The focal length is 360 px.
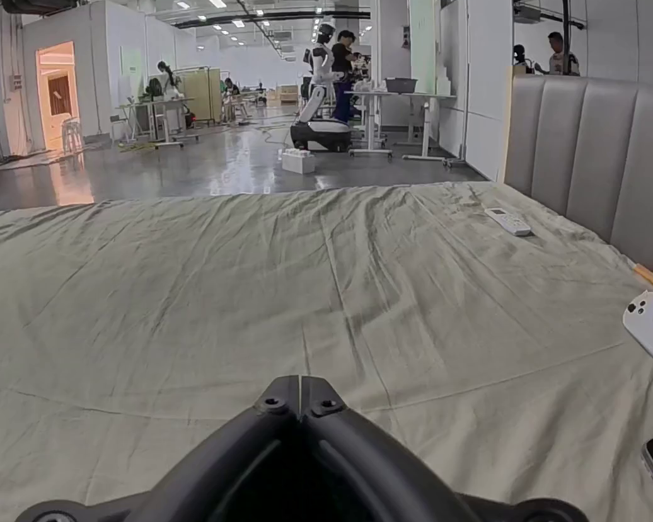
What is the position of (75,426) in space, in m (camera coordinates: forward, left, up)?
(0.285, 0.253, -0.179)

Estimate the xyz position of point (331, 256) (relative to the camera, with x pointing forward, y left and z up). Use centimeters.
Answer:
(64.3, -0.9, 0.8)

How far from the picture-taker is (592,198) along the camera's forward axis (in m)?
0.669

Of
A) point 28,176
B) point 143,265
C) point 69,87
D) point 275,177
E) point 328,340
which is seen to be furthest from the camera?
point 69,87

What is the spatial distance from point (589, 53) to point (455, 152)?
249.84 inches

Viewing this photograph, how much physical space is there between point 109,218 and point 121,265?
1.075ft

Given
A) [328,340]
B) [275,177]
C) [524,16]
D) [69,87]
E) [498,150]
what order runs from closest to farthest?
[328,340]
[498,150]
[275,177]
[69,87]
[524,16]

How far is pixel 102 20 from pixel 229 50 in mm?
2731

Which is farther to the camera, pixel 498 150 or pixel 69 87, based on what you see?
pixel 69 87

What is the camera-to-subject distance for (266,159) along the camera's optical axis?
12.760ft

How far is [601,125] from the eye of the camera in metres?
0.602

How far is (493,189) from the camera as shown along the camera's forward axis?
39.01 inches

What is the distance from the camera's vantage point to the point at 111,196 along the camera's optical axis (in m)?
2.898

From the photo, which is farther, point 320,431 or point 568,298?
point 568,298

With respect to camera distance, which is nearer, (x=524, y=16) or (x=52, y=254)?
(x=52, y=254)

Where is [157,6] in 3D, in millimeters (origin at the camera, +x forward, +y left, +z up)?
(5750, 3583, 5406)

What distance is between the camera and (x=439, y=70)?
3.307m

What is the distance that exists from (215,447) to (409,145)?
477.7cm

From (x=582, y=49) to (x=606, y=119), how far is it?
29.541 feet

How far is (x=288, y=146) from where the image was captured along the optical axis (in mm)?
4423

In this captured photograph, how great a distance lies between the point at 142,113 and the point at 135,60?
1535 mm

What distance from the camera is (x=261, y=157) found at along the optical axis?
4039mm

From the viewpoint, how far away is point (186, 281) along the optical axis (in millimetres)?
560
